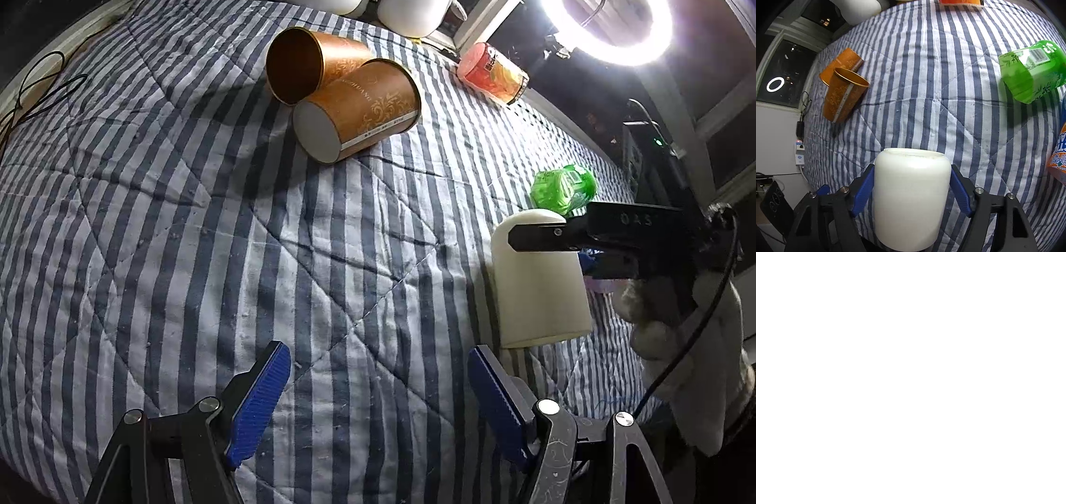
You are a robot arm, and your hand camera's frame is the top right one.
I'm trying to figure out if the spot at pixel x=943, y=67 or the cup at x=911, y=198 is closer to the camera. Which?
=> The cup at x=911, y=198.
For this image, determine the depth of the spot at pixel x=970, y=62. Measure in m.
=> Around 0.128 metres.
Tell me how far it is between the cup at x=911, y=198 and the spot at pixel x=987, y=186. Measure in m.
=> Around 0.097 metres.
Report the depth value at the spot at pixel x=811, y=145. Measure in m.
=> Around 0.304 metres.
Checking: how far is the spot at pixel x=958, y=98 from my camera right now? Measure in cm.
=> Around 13.4 centimetres.
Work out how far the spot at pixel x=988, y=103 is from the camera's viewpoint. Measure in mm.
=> Around 118 millimetres.
